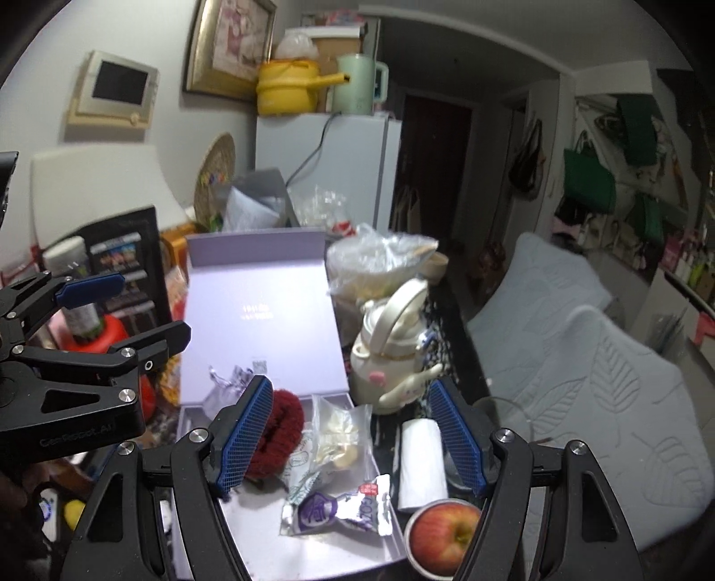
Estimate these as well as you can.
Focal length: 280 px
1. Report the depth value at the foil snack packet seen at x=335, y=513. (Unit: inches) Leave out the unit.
8.2
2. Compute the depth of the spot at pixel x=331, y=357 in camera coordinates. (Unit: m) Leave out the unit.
0.364
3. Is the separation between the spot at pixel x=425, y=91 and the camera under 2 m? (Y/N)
N
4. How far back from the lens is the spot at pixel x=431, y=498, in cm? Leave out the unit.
24.5
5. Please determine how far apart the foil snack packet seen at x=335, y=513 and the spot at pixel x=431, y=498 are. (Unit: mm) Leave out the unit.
113
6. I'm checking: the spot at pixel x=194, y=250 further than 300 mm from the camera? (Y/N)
Y
